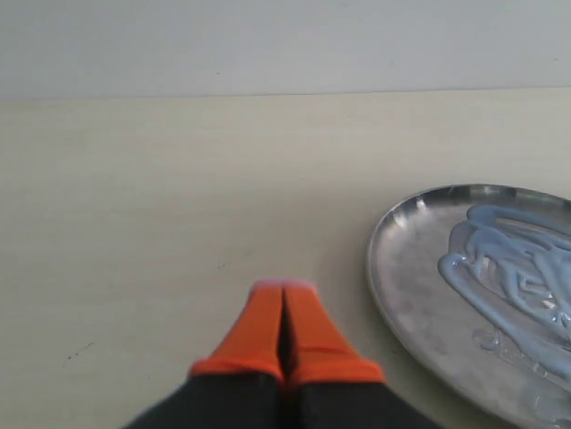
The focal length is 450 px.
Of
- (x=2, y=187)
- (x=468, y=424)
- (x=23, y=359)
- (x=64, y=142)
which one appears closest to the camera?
(x=468, y=424)

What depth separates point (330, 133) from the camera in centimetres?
56.0

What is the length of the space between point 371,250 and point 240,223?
0.121 meters

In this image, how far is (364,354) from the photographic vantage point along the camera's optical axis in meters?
0.307

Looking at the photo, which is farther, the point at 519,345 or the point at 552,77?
the point at 552,77

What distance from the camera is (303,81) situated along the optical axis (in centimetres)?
64.3

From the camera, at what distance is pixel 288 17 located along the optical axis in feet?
1.922

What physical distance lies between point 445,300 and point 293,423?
27.8cm

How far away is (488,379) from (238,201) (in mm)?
257

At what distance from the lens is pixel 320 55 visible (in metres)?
0.623

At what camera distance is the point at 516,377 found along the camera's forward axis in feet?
0.941

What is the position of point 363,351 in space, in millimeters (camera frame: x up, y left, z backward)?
(-92, -52, -309)

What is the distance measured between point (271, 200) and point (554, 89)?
0.508 m

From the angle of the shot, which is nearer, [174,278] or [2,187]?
[174,278]

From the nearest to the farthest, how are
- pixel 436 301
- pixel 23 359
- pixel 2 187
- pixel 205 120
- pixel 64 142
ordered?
pixel 23 359
pixel 436 301
pixel 2 187
pixel 64 142
pixel 205 120

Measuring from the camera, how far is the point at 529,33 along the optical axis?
0.634m

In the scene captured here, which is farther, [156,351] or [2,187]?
[2,187]

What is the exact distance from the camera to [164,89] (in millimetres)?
630

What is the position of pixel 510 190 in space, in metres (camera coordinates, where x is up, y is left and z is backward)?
(0.023, -0.215, -0.438)

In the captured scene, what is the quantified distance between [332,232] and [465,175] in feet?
0.589

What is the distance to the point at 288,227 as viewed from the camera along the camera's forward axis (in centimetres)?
41.2

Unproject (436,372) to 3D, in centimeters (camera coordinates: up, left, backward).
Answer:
(-9.2, -8.8, -27.1)
